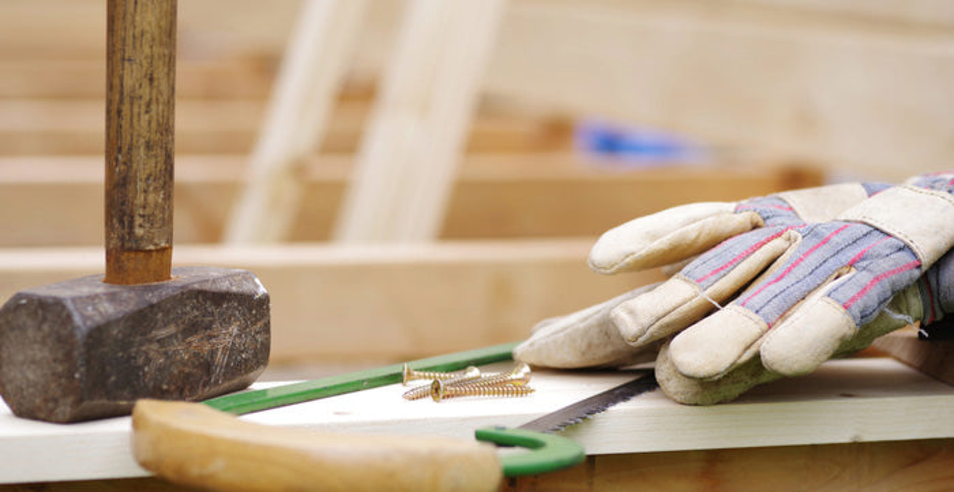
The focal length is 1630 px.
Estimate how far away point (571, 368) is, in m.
0.744
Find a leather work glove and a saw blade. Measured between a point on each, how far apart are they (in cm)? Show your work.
Leather work glove: pixel (664, 251), depth ≈ 67.9 cm
Saw blade: pixel (592, 405), depth ≈ 66.6 cm
Difference in the image plane ≈ 7.0 cm
Depth difference = 67.9 - 66.6 = 1.3 cm
Total distance = √(difference in the image plane² + depth difference²) = √(7.0² + 1.3²) = 7.1 cm
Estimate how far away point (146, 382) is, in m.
0.641
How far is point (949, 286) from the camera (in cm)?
67.4
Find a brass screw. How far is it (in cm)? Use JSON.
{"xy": [476, 390], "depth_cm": 68.9}
